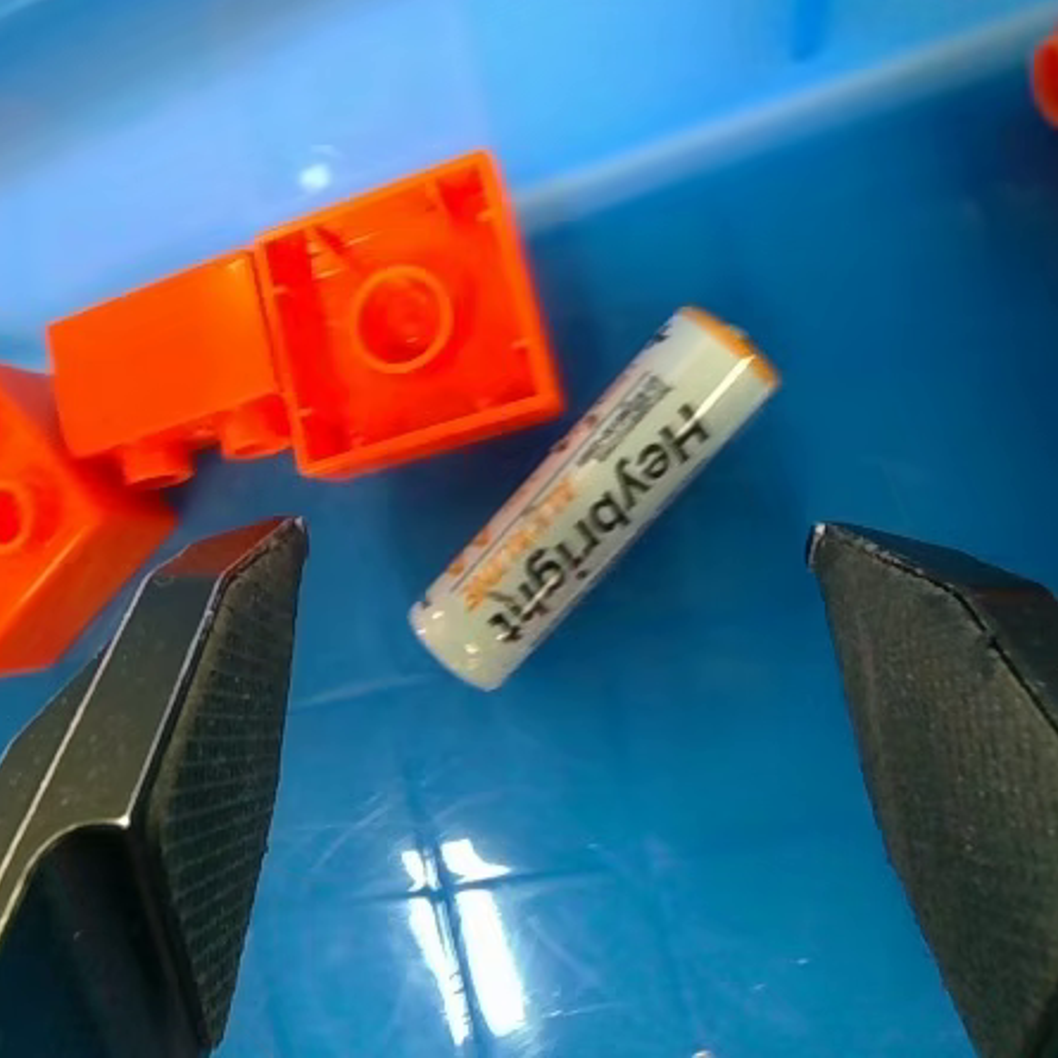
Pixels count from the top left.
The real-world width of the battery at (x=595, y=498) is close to 1.4 cm.
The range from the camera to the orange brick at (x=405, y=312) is 11.1 cm.
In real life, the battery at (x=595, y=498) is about 5.2 cm long.
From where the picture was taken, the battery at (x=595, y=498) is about 11.1 cm away.
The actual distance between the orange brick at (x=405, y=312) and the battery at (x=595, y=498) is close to 3.1 cm.
